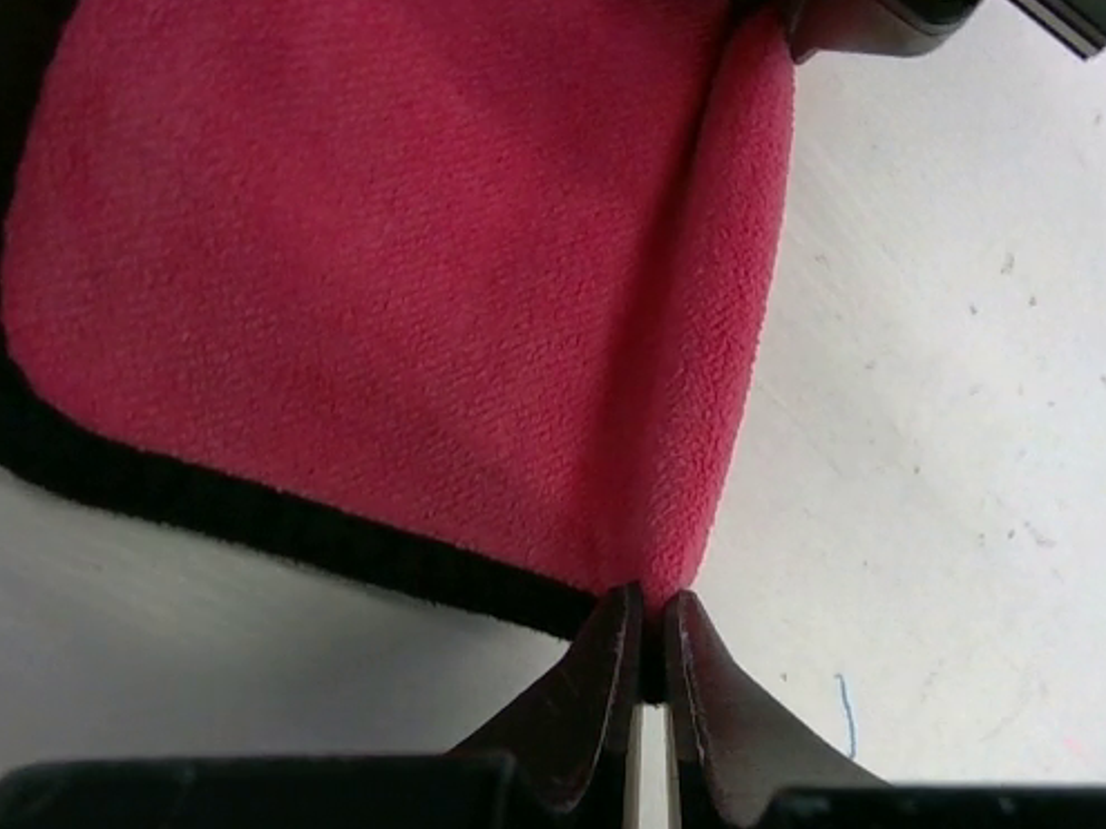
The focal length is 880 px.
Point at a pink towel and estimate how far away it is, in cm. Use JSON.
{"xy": [398, 242], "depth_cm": 15.3}
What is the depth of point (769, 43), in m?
0.18
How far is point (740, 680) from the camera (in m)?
0.10
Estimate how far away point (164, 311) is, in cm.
13.4
